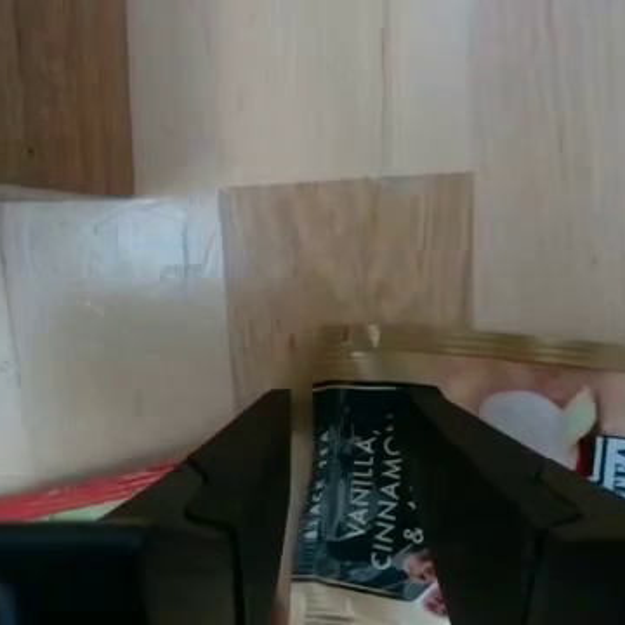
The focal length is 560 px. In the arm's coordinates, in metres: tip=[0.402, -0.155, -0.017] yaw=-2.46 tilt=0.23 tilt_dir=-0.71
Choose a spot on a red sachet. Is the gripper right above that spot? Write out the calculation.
Red sachet: pixel (49, 504)
Spot straight below the gripper: (354, 416)
Error right in the picture: about -0.054 m
Error up in the picture: about -0.013 m
Picture right, in the arm's axes = (cos(yaw), sin(yaw)) = (cos(-2.46), sin(-2.46)) = (-0.777, -0.630)
Picture up, in the arm's axes = (-sin(yaw), cos(yaw)) = (0.630, -0.777)
Move = error right * picture right + error up * picture up = -0.054 * (-0.777, -0.630) + (-0.013) * (0.630, -0.777) = (0.034, 0.044) m
Goal = tip + move = (0.402, -0.155) + (0.034, 0.044) = (0.436, -0.111) m
Distance to move = sqrt(0.034^2 + 0.044^2) = 0.056 m
Lined up (within 0.02 m)? 0.056 >= 0.02, so no
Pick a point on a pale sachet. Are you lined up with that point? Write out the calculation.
Pale sachet: pixel (533, 417)
Spot straight below the gripper: (354, 416)
Error right in the picture: about 0.029 m
Error up in the picture: about 0.004 m
Picture right, in the arm's axes = (cos(yaw), sin(yaw)) = (cos(-2.46), sin(-2.46)) = (-0.777, -0.630)
Picture up, in the arm's axes = (-sin(yaw), cos(yaw)) = (0.630, -0.777)
Move = error right * picture right + error up * picture up = 0.029 * (-0.777, -0.630) + 0.004 * (0.630, -0.777) = (-0.020, -0.021) m
Goal = tip + move = (0.402, -0.155) + (-0.020, -0.021) = (0.382, -0.176) m
Distance to move = sqrt((-0.020)^2 + (-0.021)^2) = 0.029 m
Lined up (within 0.02 m)? 0.029 >= 0.02, so no
